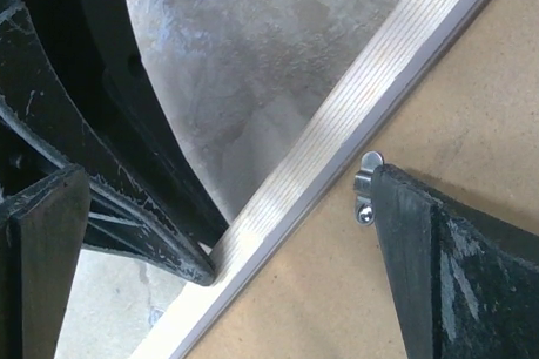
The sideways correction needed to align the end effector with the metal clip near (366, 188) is 4.2 cm to the right.
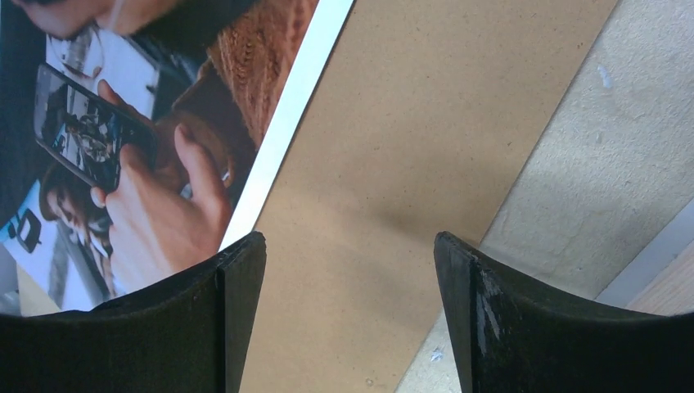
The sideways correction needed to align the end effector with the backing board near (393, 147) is 2.1 cm to the right.
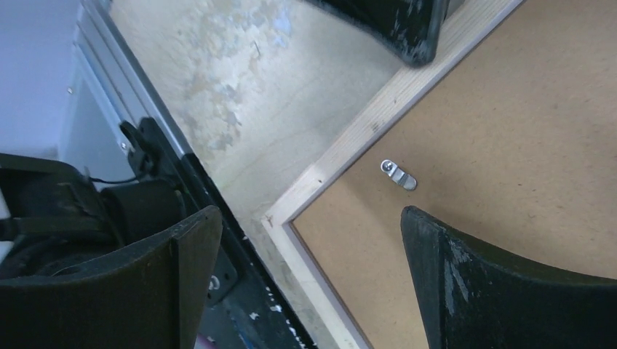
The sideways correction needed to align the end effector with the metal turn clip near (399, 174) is 4.7 cm to the right.
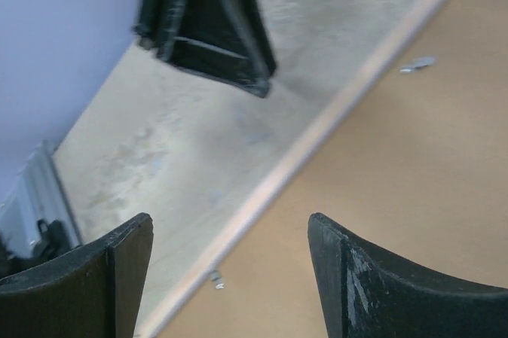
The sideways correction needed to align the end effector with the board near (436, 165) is 14.1 cm to the right.
